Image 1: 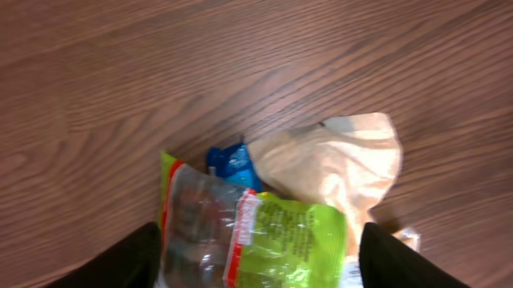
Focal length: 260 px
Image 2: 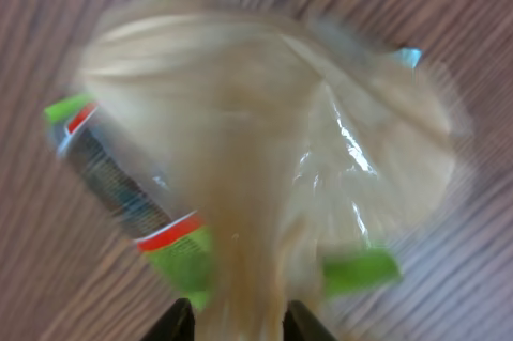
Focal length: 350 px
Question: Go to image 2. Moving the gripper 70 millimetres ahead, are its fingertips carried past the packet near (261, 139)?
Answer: no

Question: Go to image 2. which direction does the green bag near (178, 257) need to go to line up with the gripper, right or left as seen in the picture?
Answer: right

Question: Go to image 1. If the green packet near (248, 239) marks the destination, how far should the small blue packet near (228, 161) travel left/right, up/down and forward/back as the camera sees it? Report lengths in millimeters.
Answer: 18 millimetres to the right / 62 millimetres down / 18 millimetres back

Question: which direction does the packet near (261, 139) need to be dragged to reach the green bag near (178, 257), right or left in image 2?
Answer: left

